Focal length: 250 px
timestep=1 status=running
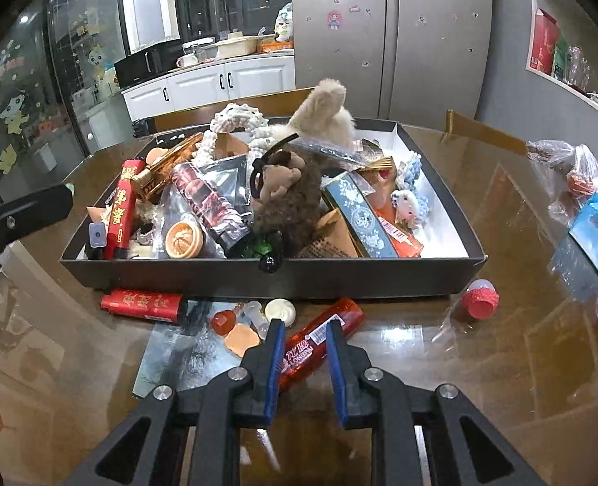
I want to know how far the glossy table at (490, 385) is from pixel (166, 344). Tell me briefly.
They're about 21.6 centimeters apart.

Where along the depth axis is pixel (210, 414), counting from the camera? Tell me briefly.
About 5.5 centimeters.

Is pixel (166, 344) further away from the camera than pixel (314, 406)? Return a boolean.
True

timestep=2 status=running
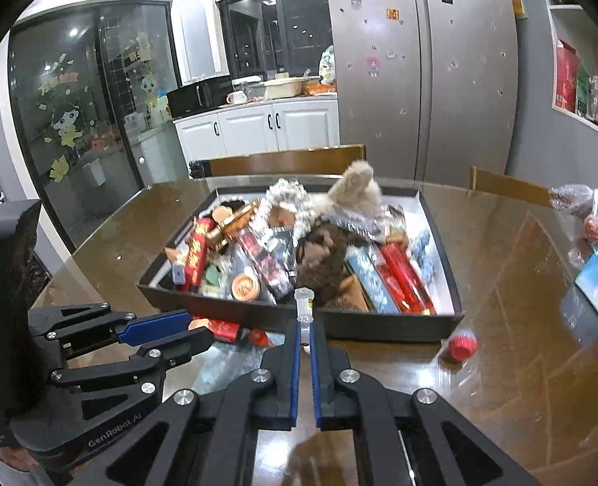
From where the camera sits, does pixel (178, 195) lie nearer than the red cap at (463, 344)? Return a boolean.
False

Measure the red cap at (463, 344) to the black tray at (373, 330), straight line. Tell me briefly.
It's about 7.8 centimeters.

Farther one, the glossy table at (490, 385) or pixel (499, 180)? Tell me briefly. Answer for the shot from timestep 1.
That's pixel (499, 180).

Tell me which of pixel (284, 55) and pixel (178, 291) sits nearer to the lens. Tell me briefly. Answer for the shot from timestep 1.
Pixel (178, 291), I think.

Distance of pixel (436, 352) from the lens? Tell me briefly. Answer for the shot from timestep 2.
Roughly 17.7 centimeters from the viewpoint.

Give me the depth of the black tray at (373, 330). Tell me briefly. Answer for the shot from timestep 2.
I'd estimate 18.2 centimeters.

